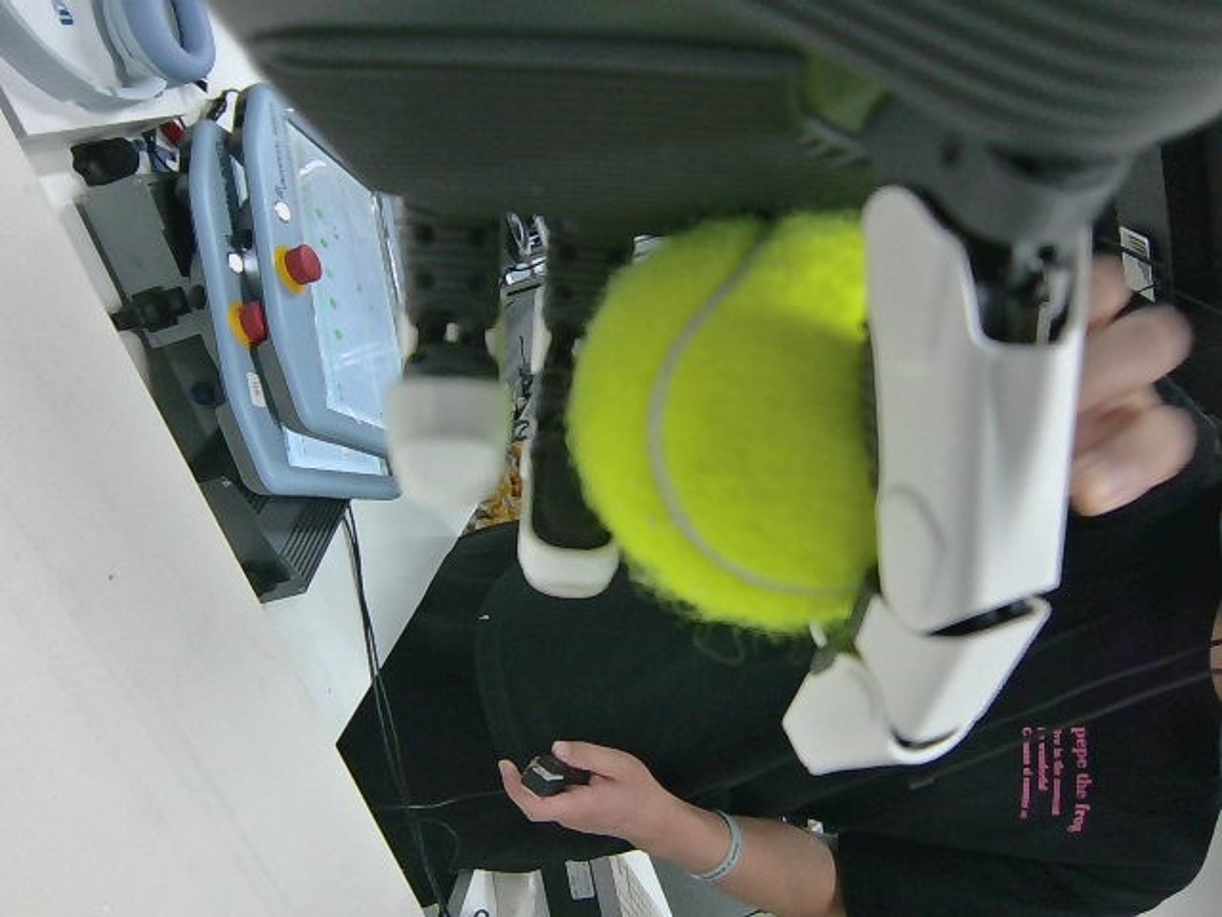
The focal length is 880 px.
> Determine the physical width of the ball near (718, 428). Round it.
4cm
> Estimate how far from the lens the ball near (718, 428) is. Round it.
11cm
